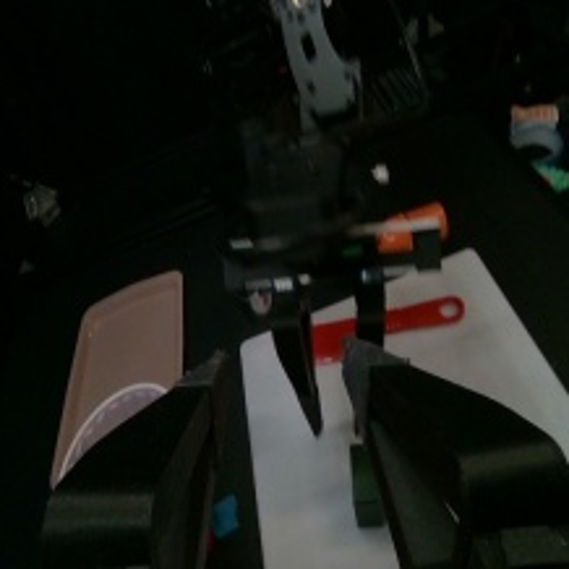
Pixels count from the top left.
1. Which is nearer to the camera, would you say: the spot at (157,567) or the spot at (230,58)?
The spot at (157,567)
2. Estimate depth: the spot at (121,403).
About 310 millimeters
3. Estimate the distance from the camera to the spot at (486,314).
About 379 millimeters
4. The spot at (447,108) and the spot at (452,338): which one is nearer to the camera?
The spot at (452,338)
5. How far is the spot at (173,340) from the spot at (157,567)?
About 417 millimeters
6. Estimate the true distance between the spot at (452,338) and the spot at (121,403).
About 293 millimeters
